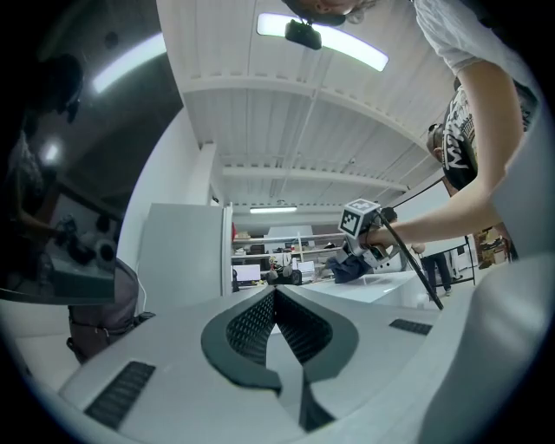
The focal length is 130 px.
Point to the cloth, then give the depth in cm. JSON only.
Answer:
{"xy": [347, 271], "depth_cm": 33.4}

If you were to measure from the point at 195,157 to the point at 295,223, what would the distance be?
3.098 m

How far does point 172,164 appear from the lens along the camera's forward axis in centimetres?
97.0

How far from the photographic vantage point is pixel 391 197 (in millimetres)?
3923

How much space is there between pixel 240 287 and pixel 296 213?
8.568 ft

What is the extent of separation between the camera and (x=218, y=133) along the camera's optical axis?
5.350 ft

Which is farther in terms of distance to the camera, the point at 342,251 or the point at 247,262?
the point at 247,262

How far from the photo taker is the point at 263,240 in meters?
3.447

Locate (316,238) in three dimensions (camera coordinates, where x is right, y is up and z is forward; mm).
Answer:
(1185, -575, 3878)

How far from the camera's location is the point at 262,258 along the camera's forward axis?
3.554 m

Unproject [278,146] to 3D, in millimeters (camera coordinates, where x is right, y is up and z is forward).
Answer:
(26, 1250, 2059)

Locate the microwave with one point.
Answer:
[381, 290]

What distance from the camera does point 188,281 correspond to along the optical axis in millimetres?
600

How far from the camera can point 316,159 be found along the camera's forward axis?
2.423 meters

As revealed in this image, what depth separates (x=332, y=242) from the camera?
411.2 cm

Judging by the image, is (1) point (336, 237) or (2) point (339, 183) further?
(1) point (336, 237)

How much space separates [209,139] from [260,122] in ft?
2.685

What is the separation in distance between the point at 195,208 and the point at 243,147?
1.661 m

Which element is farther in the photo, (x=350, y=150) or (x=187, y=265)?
(x=350, y=150)
